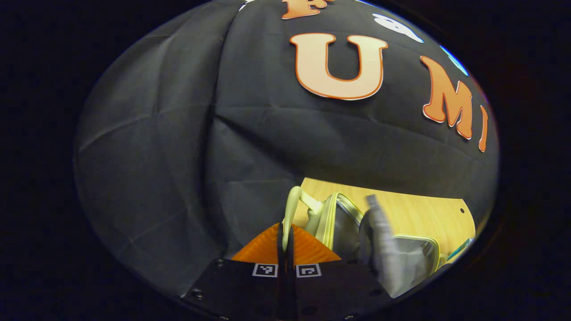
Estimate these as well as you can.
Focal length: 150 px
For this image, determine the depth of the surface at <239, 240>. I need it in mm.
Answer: 786mm
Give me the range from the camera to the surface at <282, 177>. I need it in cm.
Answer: 68.9cm
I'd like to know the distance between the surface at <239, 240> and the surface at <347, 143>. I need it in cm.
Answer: 89.8cm
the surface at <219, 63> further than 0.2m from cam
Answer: yes
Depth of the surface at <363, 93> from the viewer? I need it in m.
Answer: 0.361m
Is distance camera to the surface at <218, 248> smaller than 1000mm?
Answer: yes
